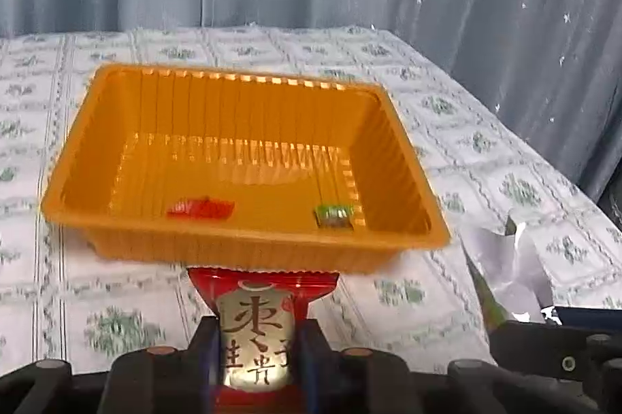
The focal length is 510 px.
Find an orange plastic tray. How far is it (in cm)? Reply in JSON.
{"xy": [280, 148], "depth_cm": 49.2}
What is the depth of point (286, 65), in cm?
65.5
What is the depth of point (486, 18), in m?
0.934
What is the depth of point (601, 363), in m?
0.121
